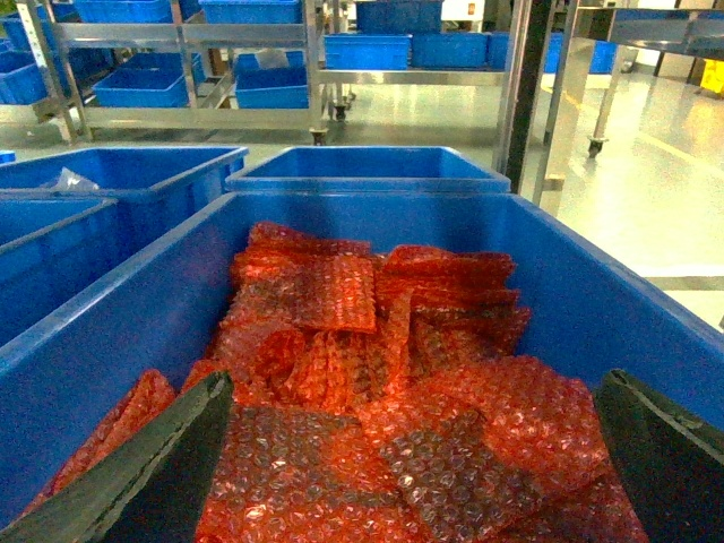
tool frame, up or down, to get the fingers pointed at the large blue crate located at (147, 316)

Shift down.

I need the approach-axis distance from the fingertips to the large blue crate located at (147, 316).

17.8 centimetres.

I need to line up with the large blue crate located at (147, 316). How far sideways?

From here, 16.3 centimetres to the left.

